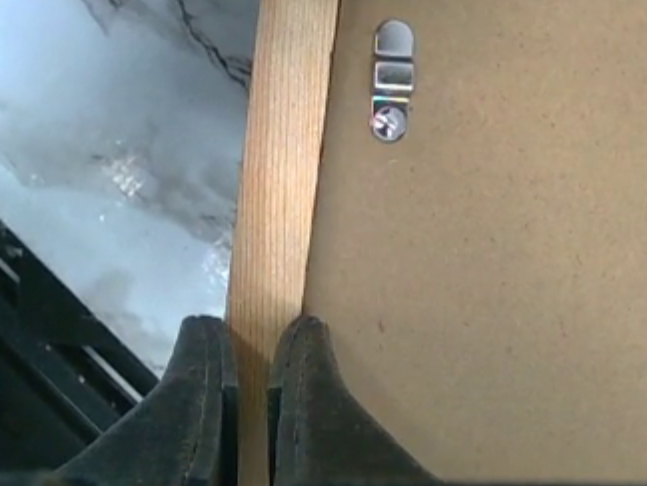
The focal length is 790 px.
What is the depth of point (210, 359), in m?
0.118
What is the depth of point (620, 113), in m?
0.141
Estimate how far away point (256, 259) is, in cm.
13.6
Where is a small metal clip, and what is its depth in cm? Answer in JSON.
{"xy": [394, 41], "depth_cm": 13.9}
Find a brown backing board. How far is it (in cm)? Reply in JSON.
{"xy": [638, 257], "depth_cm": 14.5}
